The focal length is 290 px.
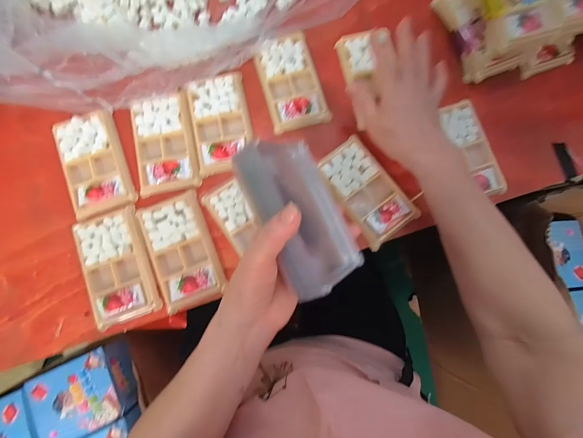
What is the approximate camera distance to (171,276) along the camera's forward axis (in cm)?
36.3

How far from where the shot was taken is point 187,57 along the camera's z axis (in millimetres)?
393

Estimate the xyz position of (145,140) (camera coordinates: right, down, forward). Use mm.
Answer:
(-193, -104, 382)

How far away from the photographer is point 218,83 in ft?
1.307

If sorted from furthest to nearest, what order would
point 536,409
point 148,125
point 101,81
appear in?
1. point 148,125
2. point 101,81
3. point 536,409

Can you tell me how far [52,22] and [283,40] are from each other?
322mm

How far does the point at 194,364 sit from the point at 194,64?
374 mm

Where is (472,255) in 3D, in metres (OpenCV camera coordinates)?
(0.188, 0.038, 0.299)

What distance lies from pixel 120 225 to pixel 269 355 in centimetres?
25.3

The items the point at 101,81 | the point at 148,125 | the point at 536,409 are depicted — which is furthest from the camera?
the point at 148,125

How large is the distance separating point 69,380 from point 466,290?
2.456 ft

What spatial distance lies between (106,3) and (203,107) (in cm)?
20.0

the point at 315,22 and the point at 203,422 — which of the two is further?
the point at 315,22

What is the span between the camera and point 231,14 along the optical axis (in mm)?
416

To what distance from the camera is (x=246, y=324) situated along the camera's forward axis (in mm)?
261

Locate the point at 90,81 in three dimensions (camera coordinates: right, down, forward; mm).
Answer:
(-237, -163, 341)

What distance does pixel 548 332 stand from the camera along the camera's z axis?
0.820 ft

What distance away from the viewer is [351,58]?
1.331ft

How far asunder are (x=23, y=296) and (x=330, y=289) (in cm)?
39.2

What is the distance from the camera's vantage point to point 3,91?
0.346m

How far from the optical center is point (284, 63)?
1.326 ft

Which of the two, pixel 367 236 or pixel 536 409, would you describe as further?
pixel 367 236

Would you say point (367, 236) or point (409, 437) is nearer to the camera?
point (409, 437)
